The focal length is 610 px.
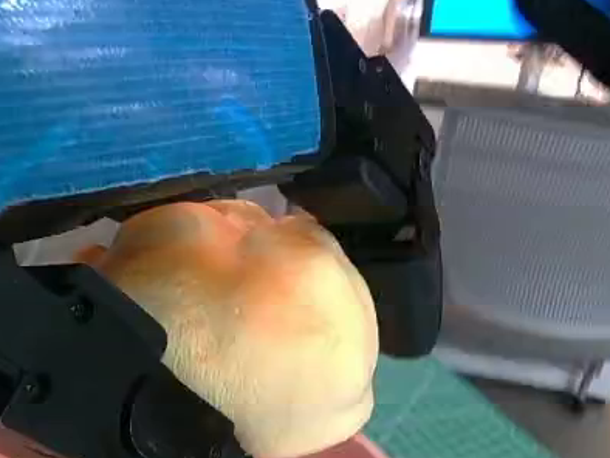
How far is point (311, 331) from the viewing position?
0.12m

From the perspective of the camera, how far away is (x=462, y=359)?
5.166 feet

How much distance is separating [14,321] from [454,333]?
108.9 cm

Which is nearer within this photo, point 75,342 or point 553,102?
point 75,342

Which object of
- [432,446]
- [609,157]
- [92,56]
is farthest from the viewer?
[609,157]

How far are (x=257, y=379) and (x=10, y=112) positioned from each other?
6.9 cm

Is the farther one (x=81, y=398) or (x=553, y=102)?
(x=553, y=102)

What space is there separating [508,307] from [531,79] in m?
0.50

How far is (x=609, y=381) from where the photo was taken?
4.938 feet

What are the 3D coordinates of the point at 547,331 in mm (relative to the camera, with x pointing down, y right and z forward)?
(174, 409, 1005)

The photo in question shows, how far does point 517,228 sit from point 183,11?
39.11 inches

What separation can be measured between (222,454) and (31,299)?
4.6 centimetres

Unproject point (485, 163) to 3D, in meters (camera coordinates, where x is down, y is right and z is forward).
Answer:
(-0.105, 0.290, 0.975)

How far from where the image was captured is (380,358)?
1.507 ft

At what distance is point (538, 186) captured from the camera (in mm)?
963

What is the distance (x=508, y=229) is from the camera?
1.00 m

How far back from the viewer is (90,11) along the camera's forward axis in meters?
0.06

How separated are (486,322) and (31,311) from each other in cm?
103.6

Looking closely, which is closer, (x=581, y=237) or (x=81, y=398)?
(x=81, y=398)

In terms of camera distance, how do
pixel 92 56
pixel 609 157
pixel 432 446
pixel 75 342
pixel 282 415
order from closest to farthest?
pixel 92 56, pixel 75 342, pixel 282 415, pixel 432 446, pixel 609 157

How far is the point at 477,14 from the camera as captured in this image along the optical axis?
110.9 centimetres

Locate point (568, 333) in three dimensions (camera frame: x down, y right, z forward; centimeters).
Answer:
(17.6, 44.3, 99.9)

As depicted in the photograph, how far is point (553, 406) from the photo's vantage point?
1521 mm
